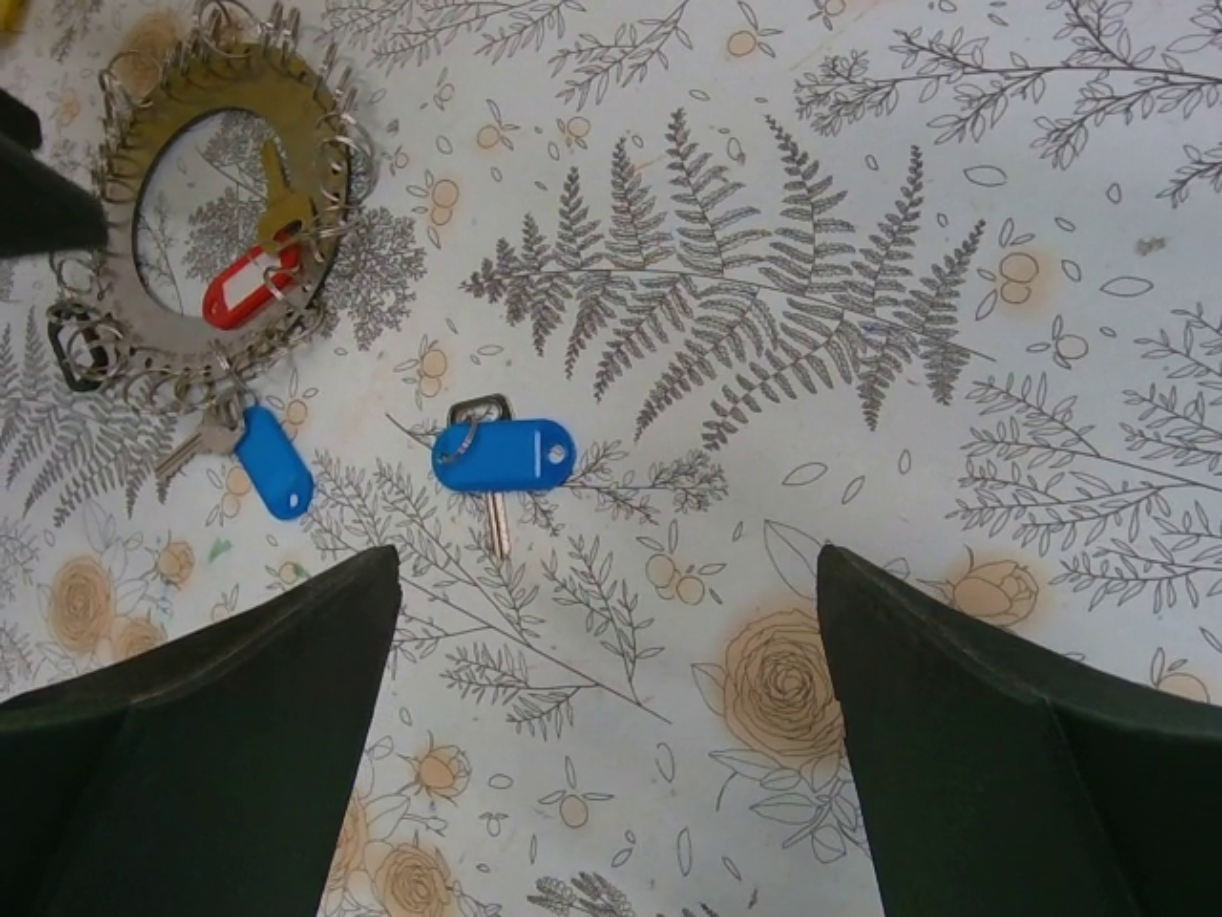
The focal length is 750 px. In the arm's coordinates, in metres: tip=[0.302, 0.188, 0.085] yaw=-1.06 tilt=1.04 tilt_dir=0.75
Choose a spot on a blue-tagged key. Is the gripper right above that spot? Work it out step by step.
Blue-tagged key: pixel (281, 478)
Where the gripper would land: (700, 563)
Gap right in the picture ≈ -0.156 m
Gap up in the picture ≈ 0.029 m
Picture right, in the arm's axes = (cos(yaw), sin(yaw)) = (cos(-1.06), sin(-1.06)) = (0.489, -0.872)
Picture up, in the arm's axes = (-sin(yaw), cos(yaw)) = (0.872, 0.489)
Move = gap right × picture right + gap up × picture up = -0.156 × (0.489, -0.872) + 0.029 × (0.872, 0.489) = (-0.051, 0.150) m
Goal = tip + move = (0.302, 0.188) + (-0.051, 0.150) = (0.251, 0.338) m
Length of the move = √((-0.051)² + 0.150²) = 0.158 m
Lined up (within 0.02 m)? 0.158 ≥ 0.02, so no
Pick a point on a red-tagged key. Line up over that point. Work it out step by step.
Red-tagged key: pixel (239, 291)
Where the gripper would land: (700, 563)
Gap right in the picture ≈ -0.179 m
Gap up in the picture ≈ 0.102 m
Picture right, in the arm's axes = (cos(yaw), sin(yaw)) = (cos(-1.06), sin(-1.06)) = (0.489, -0.872)
Picture up, in the arm's axes = (-sin(yaw), cos(yaw)) = (0.872, 0.489)
Move = gap right × picture right + gap up × picture up = -0.179 × (0.489, -0.872) + 0.102 × (0.872, 0.489) = (0.001, 0.206) m
Goal = tip + move = (0.302, 0.188) + (0.001, 0.206) = (0.303, 0.394) m
Length of the move = √(0.001² + 0.206²) = 0.206 m
Already lined up (within 0.02 m)? 0.206 ≥ 0.02, so no
